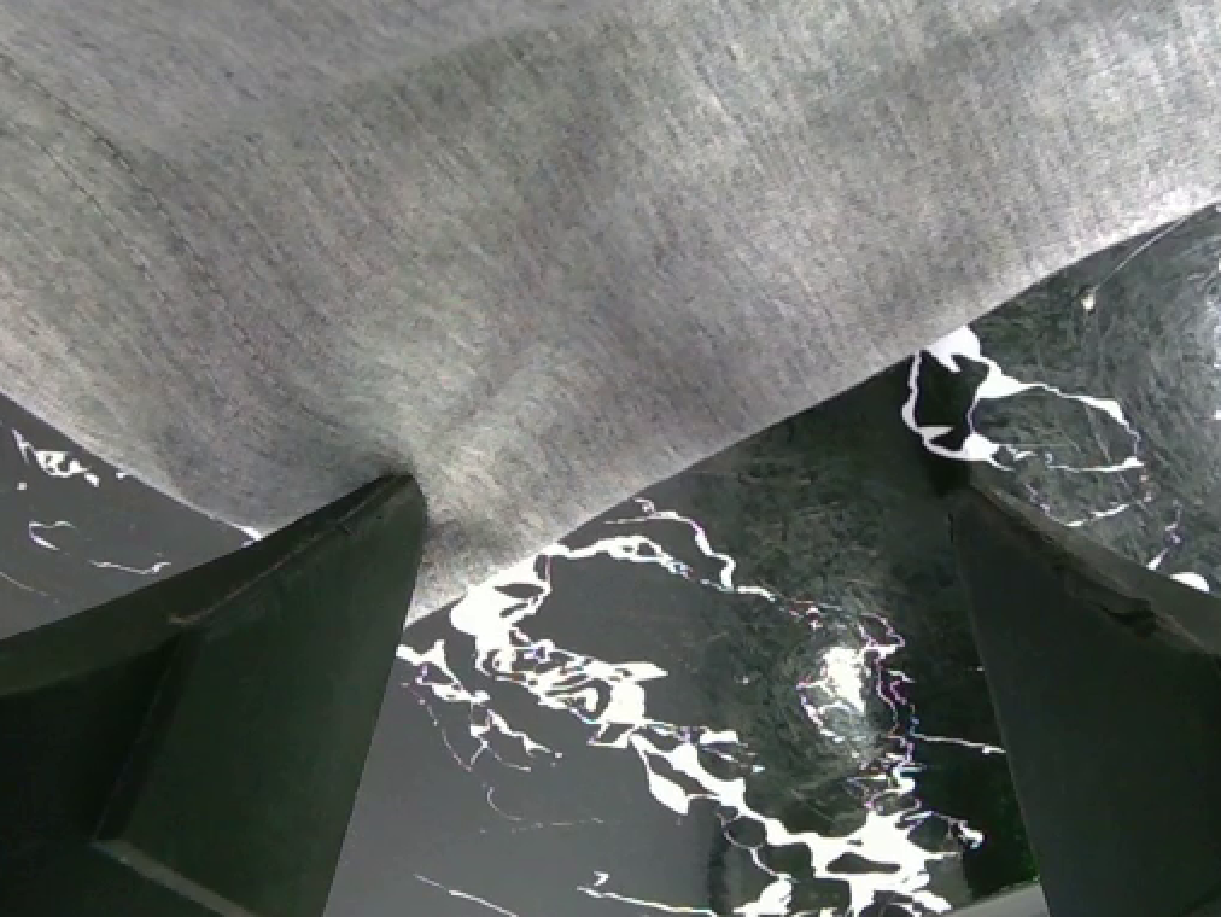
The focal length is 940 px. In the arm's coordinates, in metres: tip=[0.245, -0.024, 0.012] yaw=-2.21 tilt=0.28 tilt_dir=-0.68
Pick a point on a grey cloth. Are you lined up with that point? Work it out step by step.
Grey cloth: pixel (597, 112)
Going straight down, the gripper lands at: (684, 485)
Error right in the picture ≈ -0.012 m
Error up in the picture ≈ 0.062 m
Picture right, in the arm's axes = (cos(yaw), sin(yaw)) = (cos(-2.21), sin(-2.21)) = (-0.597, -0.803)
Picture up, in the arm's axes = (-sin(yaw), cos(yaw)) = (0.803, -0.597)
Move = error right · picture right + error up · picture up = -0.012 · (-0.597, -0.803) + 0.062 · (0.803, -0.597) = (0.057, -0.027) m
Goal = tip + move = (0.245, -0.024) + (0.057, -0.027) = (0.302, -0.051) m
Length of the move = √(0.057² + (-0.027)²) = 0.063 m
Lined up (within 0.02 m)? 0.063 ≥ 0.02, so no
